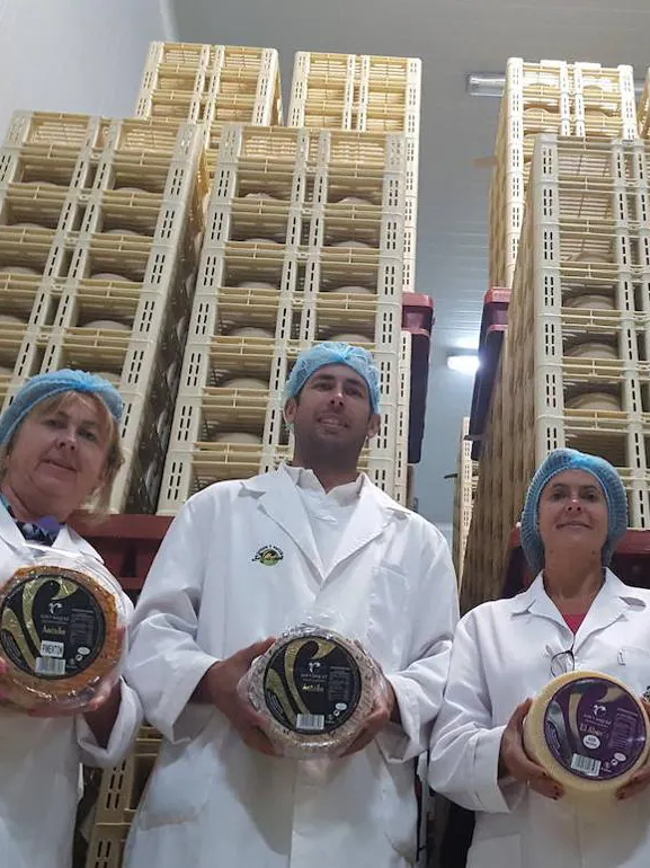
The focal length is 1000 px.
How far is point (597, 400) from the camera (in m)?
4.44
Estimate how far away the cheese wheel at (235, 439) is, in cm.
436.3
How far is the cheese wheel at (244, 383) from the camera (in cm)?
444.9
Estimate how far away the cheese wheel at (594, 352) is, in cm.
462.1
